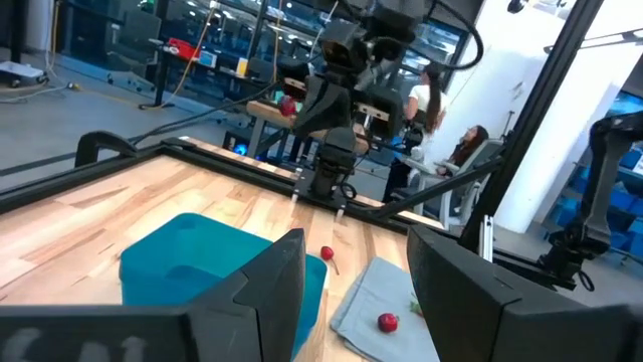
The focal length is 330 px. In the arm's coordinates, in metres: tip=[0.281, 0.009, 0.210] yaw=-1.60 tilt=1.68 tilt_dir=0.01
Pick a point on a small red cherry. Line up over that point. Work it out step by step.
Small red cherry: pixel (387, 320)
Where the gripper would land: below the image
Offset right in the image ≈ 0.133 m
Offset up in the image ≈ 0.254 m
Image right, in the arm's axes = (cos(yaw), sin(yaw)) = (cos(-1.60), sin(-1.60)) = (-0.029, -1.000)
Image up, in the arm's axes = (-sin(yaw), cos(yaw)) = (1.000, -0.029)
Move = offset right · image right + offset up · image up = 0.133 · (-0.029, -1.000) + 0.254 · (1.000, -0.029) = (0.250, -0.140) m
New position = tip + move = (0.281, 0.009) + (0.250, -0.140) = (0.531, -0.131) m
Distance to move = √(0.250² + (-0.140)²) = 0.287 m
Lined up before moving (within 0.02 m)? 0.287 ≥ 0.02, so no
